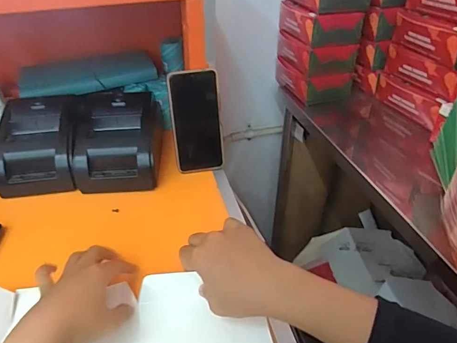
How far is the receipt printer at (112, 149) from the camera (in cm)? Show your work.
Edges: (116, 92), (116, 192)
Actual span ≈ 17.2 cm
Apparent span = 192 − 92 = 100 px
Focal length ≈ 360 px
Depth = focal length × actual span / apparent span = 360 × 17.2 / 100 = 61.9 cm
